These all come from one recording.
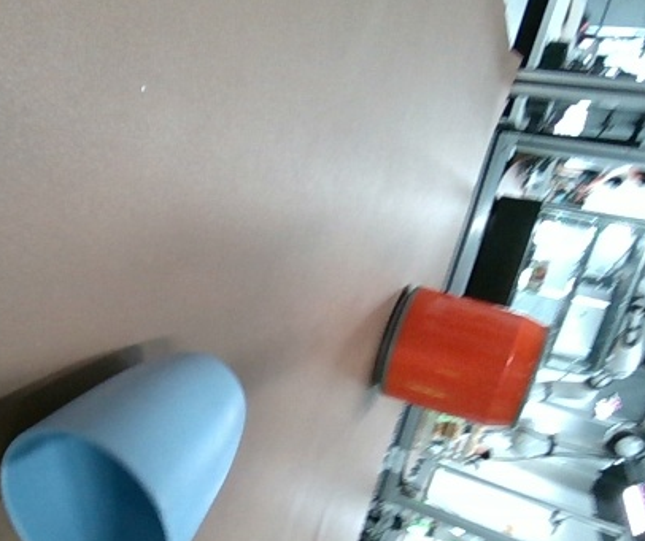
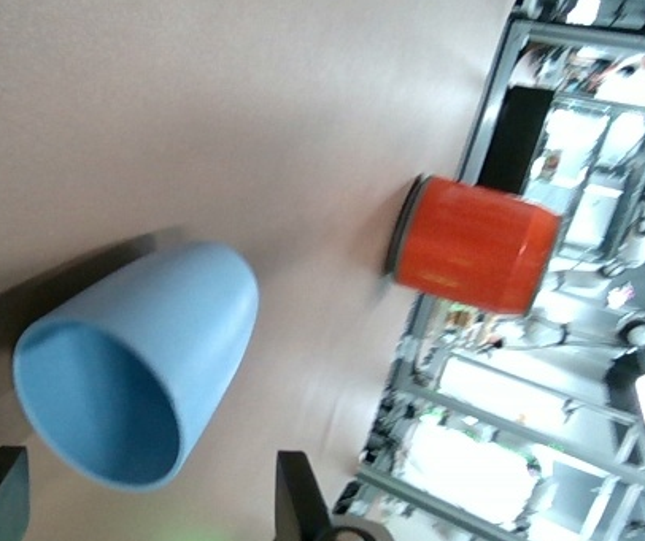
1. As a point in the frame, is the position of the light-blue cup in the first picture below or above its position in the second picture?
below
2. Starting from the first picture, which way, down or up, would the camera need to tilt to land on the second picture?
down
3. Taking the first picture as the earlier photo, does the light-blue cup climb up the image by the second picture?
yes
